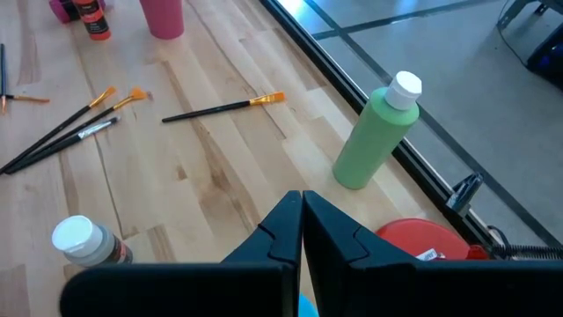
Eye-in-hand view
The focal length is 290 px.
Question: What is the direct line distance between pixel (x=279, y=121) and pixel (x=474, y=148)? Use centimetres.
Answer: Somewhere around 159.4 centimetres.

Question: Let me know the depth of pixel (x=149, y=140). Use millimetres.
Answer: Roughly 379 millimetres from the viewpoint.

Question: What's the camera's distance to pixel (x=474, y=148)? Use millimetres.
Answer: 1588 millimetres or so.

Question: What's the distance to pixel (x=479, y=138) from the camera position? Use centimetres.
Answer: 163.2 centimetres or so.

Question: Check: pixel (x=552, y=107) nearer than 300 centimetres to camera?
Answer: yes

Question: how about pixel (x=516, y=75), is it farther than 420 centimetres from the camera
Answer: no

